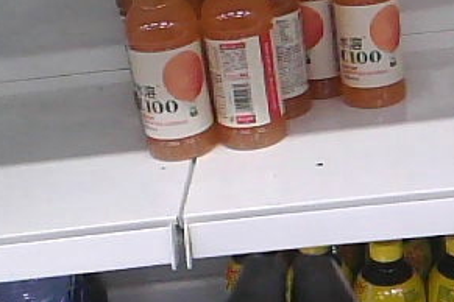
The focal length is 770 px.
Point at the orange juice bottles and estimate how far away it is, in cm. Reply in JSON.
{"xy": [245, 28], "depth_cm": 65.6}
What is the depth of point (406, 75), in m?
0.82
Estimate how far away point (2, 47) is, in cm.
89.7
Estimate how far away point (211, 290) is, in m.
1.01
